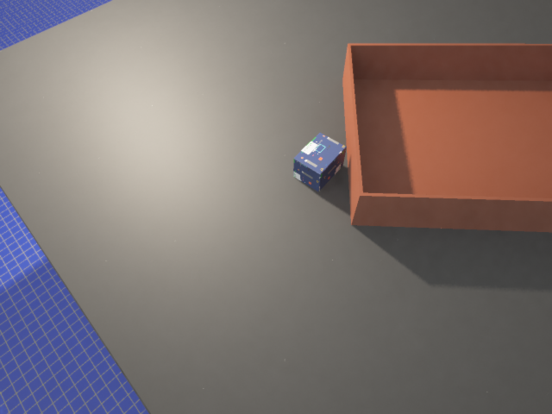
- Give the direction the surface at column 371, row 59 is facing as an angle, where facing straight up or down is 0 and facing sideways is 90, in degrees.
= 90
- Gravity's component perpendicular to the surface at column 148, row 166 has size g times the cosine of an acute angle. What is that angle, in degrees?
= 0
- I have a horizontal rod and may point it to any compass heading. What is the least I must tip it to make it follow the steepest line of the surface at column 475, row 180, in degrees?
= 0
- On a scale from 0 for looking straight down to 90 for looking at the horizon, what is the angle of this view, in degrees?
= 33
